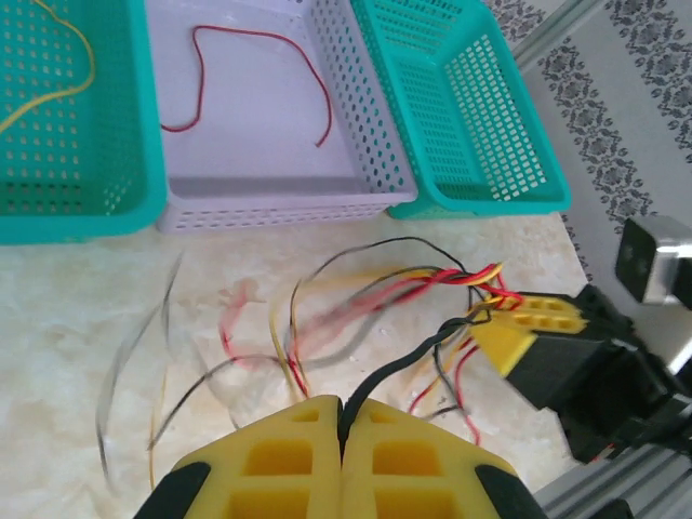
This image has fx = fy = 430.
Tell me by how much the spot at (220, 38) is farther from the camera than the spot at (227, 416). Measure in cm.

13.8 cm

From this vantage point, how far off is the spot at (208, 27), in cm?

48.4 cm

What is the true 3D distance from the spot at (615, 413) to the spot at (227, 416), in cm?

27.6 cm

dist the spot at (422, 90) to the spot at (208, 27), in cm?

32.5 cm

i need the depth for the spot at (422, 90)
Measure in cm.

65.1 cm

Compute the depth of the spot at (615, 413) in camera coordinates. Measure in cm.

22.9 cm

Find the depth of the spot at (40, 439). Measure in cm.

28.8 cm

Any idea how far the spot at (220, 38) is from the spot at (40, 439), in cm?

43.6 cm

